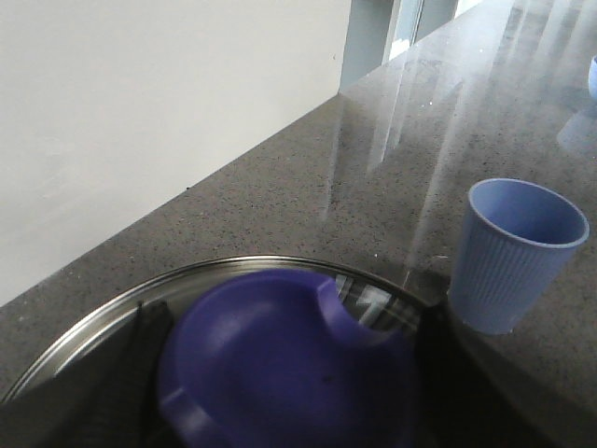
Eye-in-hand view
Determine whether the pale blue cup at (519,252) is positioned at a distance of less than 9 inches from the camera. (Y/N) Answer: N
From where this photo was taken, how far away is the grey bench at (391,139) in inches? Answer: ~24.9 inches
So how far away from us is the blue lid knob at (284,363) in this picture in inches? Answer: ~4.6 inches
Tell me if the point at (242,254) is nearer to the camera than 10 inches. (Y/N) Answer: N
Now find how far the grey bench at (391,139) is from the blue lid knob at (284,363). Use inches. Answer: ~21.6 inches
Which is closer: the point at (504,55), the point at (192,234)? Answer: the point at (192,234)
